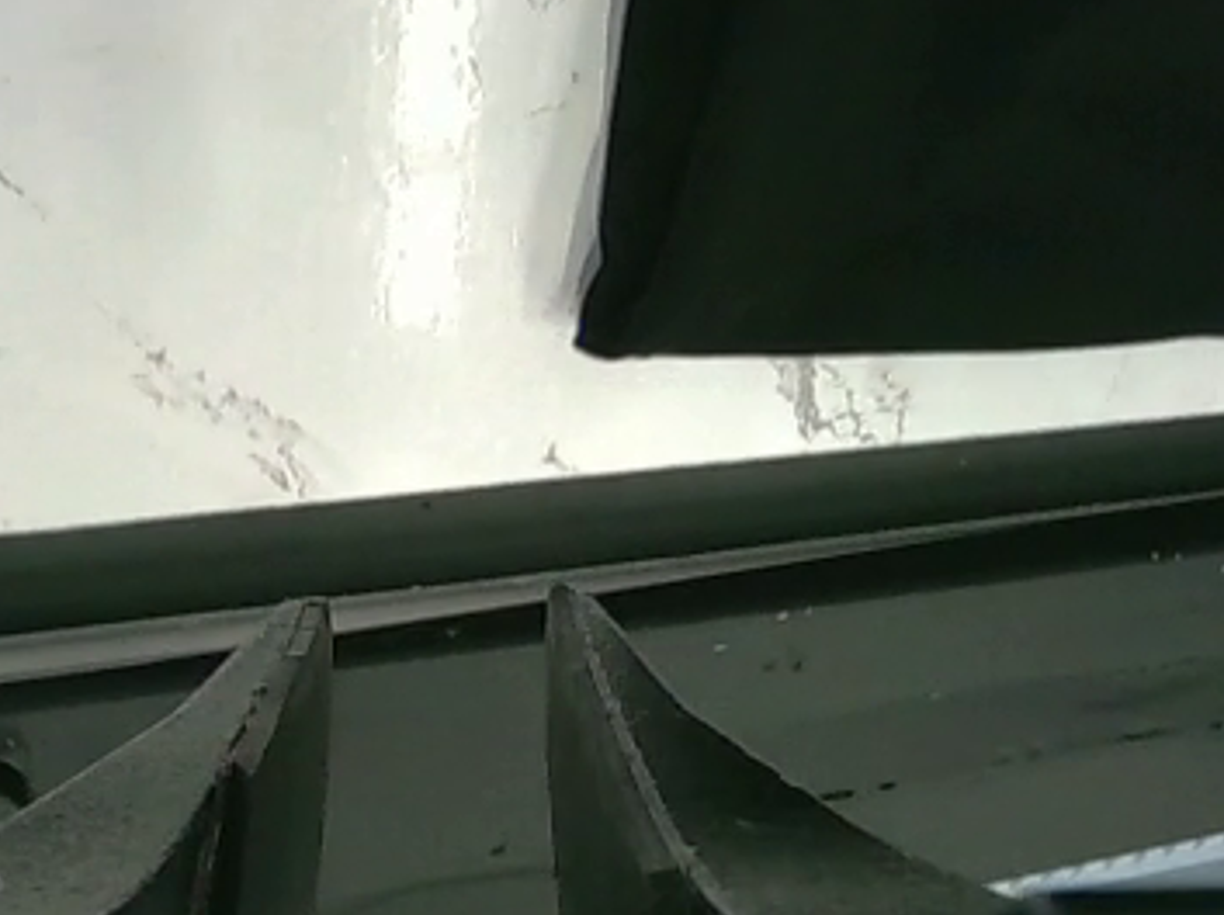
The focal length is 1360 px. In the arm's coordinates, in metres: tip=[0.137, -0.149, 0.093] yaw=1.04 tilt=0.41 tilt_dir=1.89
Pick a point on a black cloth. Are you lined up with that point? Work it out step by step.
Black cloth: at (1087, 5)
Spot straight below the gripper: (284, 294)
Offset right in the image ≈ 0.126 m
Offset up in the image ≈ 0.043 m
Image right, in the arm's axes = (cos(yaw), sin(yaw)) = (cos(1.04), sin(1.04)) = (0.506, 0.862)
Image up, in the arm's axes = (-sin(yaw), cos(yaw)) = (-0.862, 0.506)
Move = offset right × image right + offset up × image up = 0.126 × (0.506, 0.862) + 0.043 × (-0.862, 0.506) = (0.027, 0.130) m
Target = tip + move = (0.137, -0.149) + (0.027, 0.130) = (0.164, -0.019) m
Distance to move = √(0.027² + 0.130²) = 0.133 m
Lined up (within 0.02 m)? 0.133 ≥ 0.02, so no
